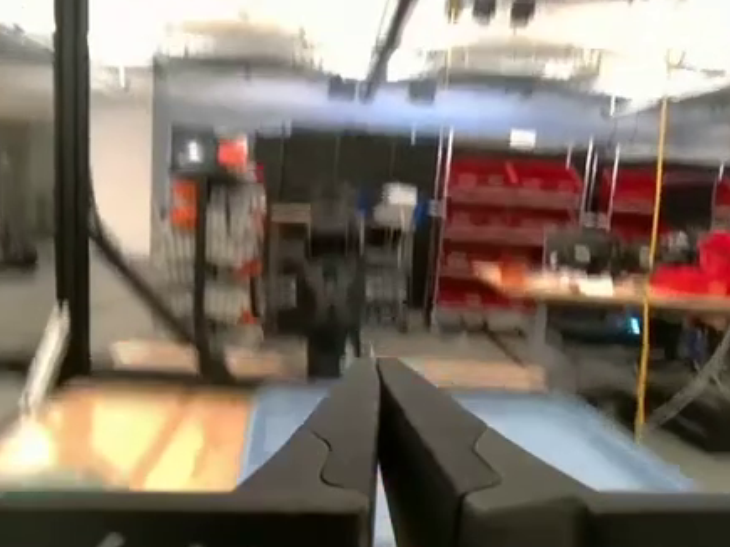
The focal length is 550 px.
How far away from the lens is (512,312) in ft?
14.110

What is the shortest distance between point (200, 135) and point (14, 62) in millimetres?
1434

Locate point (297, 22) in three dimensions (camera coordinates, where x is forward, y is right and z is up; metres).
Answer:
(3.996, -0.499, 1.839)

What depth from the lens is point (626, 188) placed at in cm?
441.5

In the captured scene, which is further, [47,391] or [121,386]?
[121,386]

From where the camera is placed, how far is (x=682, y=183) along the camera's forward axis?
12.465ft

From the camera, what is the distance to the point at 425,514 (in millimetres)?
71

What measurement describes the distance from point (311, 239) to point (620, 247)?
247.6 cm

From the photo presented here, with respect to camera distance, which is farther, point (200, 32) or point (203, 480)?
point (200, 32)

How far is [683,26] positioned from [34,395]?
4.373 metres

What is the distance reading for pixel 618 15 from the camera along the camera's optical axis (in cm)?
369.6

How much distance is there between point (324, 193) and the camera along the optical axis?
663mm

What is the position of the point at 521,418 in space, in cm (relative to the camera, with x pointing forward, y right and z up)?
(73.2, 20.4, -19.2)

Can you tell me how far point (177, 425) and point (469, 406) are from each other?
37.7 centimetres

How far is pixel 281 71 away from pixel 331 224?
4.195 m

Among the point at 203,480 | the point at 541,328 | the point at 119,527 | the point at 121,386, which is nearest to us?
the point at 119,527

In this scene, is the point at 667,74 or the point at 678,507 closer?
the point at 678,507

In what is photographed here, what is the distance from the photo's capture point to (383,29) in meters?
4.041

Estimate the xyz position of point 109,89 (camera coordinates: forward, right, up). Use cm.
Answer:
(426.3, -206.7, 148.8)

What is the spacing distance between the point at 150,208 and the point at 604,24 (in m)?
3.557

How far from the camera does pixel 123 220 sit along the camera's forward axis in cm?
429.9

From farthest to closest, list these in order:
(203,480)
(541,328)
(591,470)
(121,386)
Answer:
(541,328)
(121,386)
(591,470)
(203,480)

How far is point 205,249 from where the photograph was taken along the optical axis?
2669 mm
